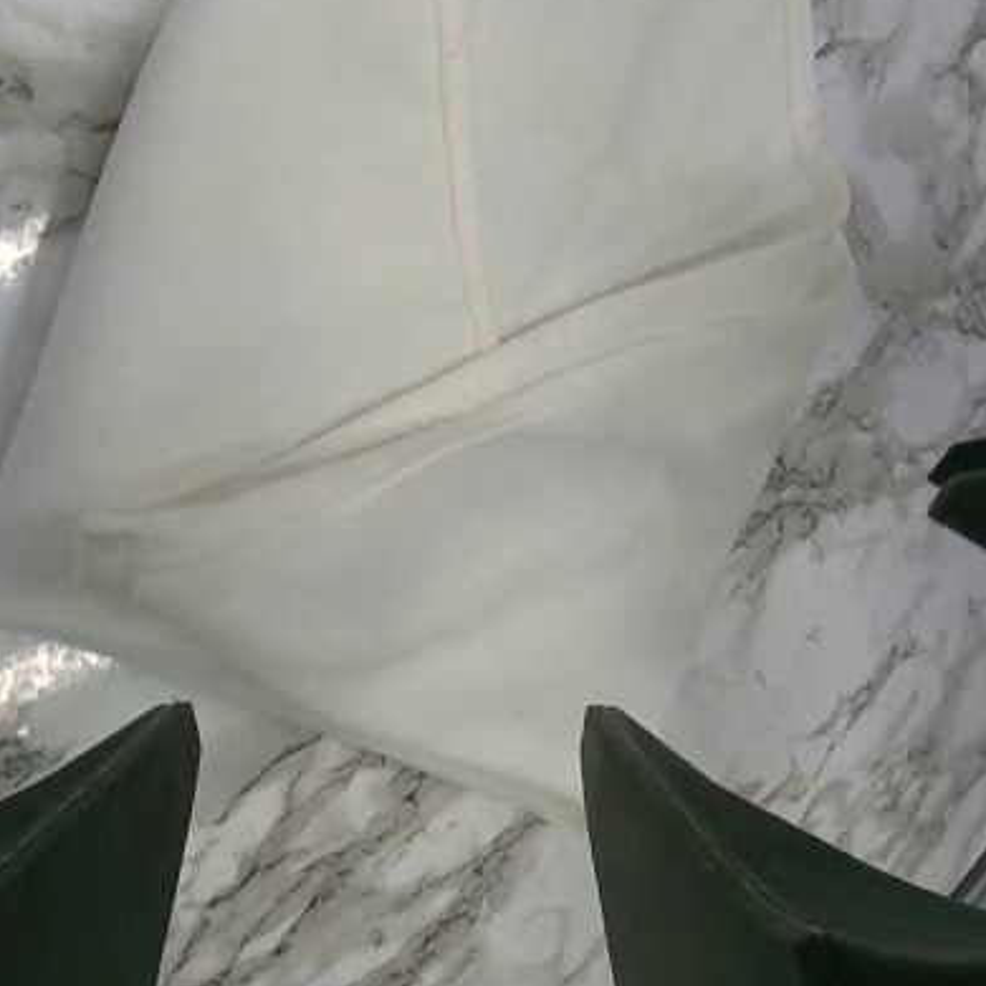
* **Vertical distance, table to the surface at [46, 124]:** 0 inches
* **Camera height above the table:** 8 inches
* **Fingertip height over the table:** 4 inches
